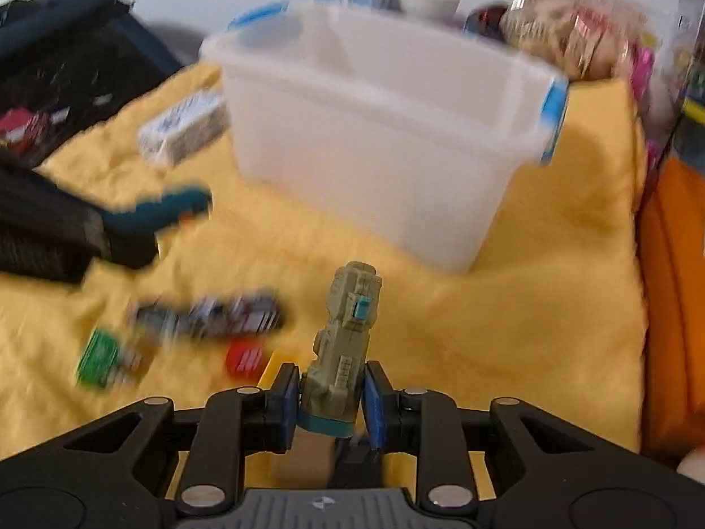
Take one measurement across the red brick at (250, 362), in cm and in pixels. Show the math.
True size ≈ 2.4 cm
Opposite edges: (226, 355), (264, 367)
Size in the image = sqrt((264 - 226)^2 + (367 - 355)^2) = 40 px
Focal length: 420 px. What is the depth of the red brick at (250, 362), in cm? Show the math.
Depth = focal length * true size / size in the image = 420 * 2.4 / 40 = 25.2 cm
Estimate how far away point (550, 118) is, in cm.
23.4
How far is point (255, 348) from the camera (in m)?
0.248
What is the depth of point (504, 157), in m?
0.225
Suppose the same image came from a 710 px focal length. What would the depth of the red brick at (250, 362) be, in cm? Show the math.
Depth = focal length * true size / size in the image = 710 * 2.4 / 40 = 42.6 cm
